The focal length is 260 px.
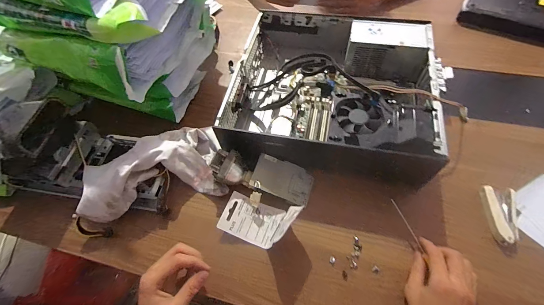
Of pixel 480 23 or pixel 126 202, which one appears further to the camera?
pixel 480 23

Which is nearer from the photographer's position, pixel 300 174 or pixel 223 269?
pixel 223 269

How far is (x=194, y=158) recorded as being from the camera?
0.48 m

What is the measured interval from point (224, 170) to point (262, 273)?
0.586ft

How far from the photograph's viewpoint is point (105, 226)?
0.45 metres

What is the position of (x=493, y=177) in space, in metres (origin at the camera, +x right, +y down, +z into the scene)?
(0.391, 0.045, 0.459)

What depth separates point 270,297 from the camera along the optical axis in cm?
40.1

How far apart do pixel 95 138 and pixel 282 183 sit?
396 mm

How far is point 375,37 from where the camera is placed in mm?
530

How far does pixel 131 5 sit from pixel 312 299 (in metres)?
0.53

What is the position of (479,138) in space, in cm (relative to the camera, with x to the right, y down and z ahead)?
(40.1, -2.7, 50.0)

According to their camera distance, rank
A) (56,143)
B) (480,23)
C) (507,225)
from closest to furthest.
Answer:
(507,225), (56,143), (480,23)

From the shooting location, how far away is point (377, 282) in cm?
39.4

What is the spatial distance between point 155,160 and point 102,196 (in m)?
0.10

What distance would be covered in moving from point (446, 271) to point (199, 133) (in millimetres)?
450

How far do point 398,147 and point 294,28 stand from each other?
379mm

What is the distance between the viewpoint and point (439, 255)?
368 mm

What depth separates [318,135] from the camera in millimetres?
515

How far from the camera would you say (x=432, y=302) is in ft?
1.11

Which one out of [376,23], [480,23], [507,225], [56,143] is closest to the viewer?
[507,225]

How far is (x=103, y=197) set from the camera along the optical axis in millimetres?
430

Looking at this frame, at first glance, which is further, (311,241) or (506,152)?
(506,152)

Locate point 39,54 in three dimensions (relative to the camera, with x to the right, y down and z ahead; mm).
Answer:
(-432, -182, 482)
